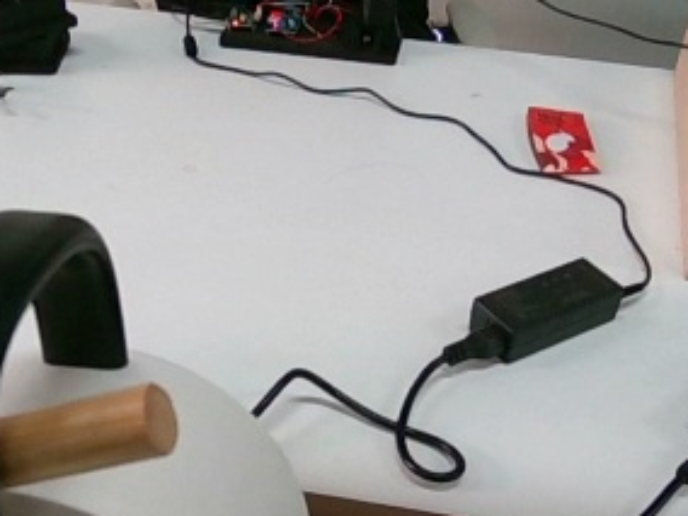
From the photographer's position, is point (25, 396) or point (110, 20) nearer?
point (25, 396)

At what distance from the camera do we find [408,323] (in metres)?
0.677

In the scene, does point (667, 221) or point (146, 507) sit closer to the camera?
point (146, 507)

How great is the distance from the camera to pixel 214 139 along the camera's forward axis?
878 millimetres

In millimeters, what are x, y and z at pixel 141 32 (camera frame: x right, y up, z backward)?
(-225, 248, -1063)

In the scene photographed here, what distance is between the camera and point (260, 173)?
83.4 cm

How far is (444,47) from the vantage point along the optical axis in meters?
1.082

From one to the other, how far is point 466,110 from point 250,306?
1.257ft

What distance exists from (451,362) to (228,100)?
1.401ft

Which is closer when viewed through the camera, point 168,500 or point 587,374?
point 168,500

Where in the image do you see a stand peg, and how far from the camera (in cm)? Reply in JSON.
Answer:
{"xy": [35, 449], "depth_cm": 11.3}

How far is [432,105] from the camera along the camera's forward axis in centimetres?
96.1

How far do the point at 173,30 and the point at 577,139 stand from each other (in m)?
0.467

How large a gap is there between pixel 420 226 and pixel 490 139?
17.4cm

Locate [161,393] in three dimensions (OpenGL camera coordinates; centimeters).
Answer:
(-2.3, -1.7, -11.6)

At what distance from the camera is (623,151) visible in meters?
0.908

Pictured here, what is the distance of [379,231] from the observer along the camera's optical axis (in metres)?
0.772

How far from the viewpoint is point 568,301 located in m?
0.667
